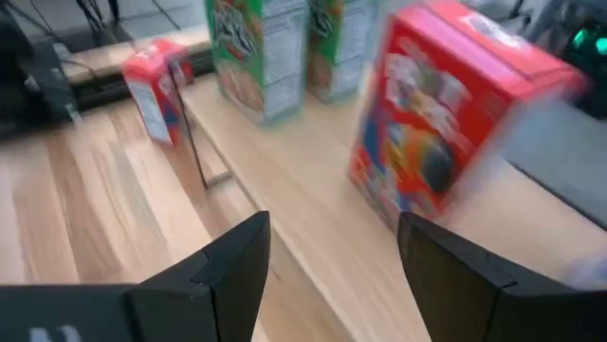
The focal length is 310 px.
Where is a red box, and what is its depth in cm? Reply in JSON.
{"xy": [146, 66], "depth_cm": 35.5}
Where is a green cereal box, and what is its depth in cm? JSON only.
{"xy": [258, 28], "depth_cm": 19.7}
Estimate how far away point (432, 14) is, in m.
0.144
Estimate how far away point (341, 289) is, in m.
0.177
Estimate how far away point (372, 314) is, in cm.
16.8
